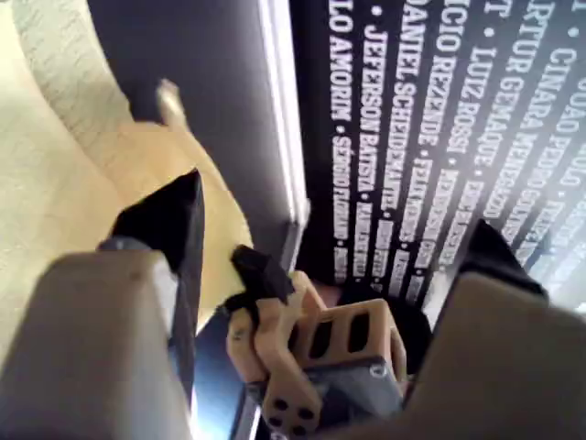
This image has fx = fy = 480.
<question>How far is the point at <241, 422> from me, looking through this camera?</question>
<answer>approximately 668 millimetres</answer>
